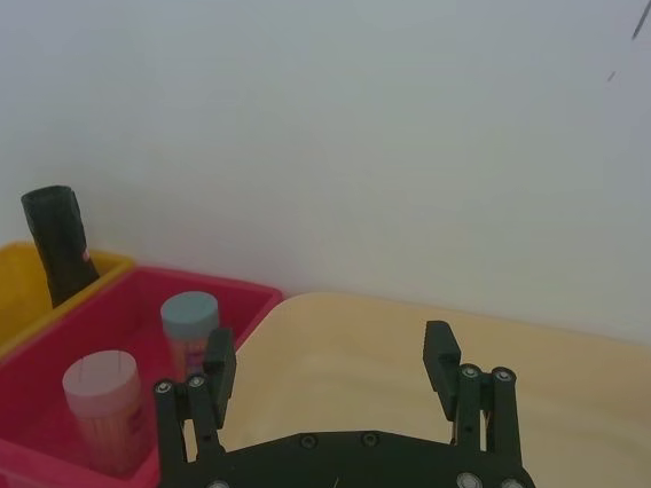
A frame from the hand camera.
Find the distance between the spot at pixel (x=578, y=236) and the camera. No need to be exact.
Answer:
about 352 mm
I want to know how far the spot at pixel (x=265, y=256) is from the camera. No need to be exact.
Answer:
about 454 mm
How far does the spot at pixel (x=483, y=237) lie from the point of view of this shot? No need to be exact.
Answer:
about 379 mm
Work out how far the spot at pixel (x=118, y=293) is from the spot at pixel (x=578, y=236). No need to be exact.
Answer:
about 426 mm
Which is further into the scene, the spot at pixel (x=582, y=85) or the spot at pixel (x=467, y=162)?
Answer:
the spot at pixel (x=467, y=162)
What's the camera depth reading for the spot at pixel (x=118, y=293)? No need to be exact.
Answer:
about 456 mm
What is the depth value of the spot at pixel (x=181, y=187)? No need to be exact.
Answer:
about 455 mm
